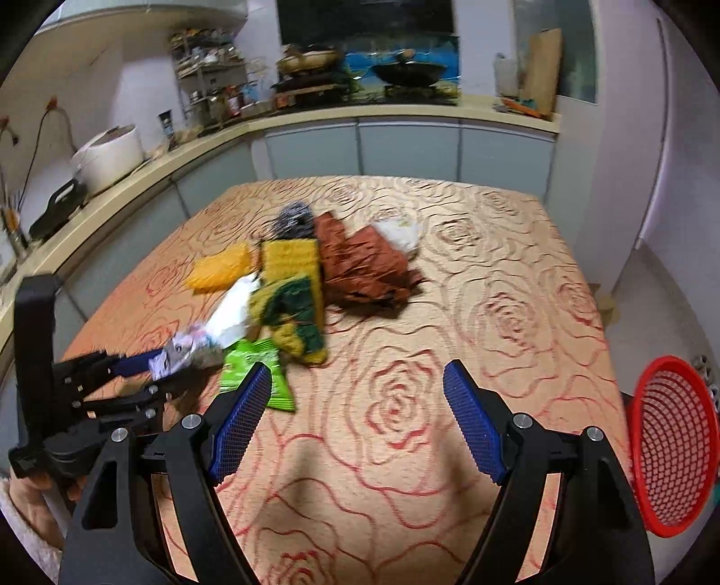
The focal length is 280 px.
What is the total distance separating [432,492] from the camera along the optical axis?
130 millimetres

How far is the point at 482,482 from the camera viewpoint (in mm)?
129

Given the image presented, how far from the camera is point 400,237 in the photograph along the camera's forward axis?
0.921 ft

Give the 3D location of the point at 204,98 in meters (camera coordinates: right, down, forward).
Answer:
(-0.675, -0.865, 0.843)

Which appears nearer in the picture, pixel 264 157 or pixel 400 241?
pixel 400 241

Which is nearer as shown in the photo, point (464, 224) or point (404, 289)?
point (404, 289)

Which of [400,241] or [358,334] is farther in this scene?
[400,241]

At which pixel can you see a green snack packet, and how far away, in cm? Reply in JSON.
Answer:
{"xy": [238, 360], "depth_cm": 19.2}

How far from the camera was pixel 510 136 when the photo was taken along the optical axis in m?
0.75

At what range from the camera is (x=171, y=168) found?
55.9 cm

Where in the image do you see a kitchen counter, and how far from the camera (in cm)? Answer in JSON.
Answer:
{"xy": [315, 117], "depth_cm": 83.7}

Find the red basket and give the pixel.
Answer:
(671, 446)

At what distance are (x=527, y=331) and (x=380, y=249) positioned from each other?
0.15m

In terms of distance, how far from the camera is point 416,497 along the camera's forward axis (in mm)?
129

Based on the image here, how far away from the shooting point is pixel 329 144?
903 millimetres

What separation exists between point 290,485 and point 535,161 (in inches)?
44.51

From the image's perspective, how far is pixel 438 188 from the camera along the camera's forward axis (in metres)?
0.43

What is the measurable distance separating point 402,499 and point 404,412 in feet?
0.20

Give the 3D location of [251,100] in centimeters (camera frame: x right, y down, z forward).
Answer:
(-55.1, -100.8, 109.0)

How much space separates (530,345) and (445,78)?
1.43m
